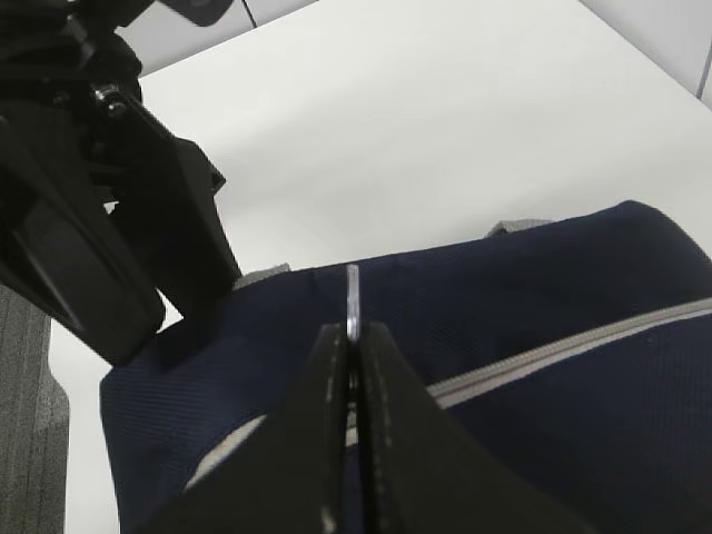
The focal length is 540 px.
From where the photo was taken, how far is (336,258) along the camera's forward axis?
18.42 inches

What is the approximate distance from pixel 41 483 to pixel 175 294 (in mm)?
1400

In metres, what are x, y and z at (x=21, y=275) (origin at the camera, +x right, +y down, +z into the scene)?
(-0.095, 0.008, 0.155)

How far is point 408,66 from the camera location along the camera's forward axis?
60.3 centimetres

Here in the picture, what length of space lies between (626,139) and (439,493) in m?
0.476

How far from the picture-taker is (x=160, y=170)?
197mm

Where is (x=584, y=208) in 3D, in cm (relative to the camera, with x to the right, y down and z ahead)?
(18.0, -3.1, 43.8)

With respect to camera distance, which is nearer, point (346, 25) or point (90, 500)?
point (90, 500)

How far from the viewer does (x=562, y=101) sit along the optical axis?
0.513 metres

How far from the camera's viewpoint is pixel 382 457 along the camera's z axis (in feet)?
0.233

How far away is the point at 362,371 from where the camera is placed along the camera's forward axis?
0.097 meters

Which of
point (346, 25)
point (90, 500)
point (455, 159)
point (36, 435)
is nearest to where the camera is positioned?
point (90, 500)

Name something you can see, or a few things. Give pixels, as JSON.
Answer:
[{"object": "ring", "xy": [353, 294]}]

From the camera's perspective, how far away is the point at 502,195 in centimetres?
46.6

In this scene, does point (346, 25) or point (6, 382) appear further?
point (6, 382)

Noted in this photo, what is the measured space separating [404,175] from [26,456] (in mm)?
1335

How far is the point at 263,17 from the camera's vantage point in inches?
28.88

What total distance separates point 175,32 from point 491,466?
0.763 metres
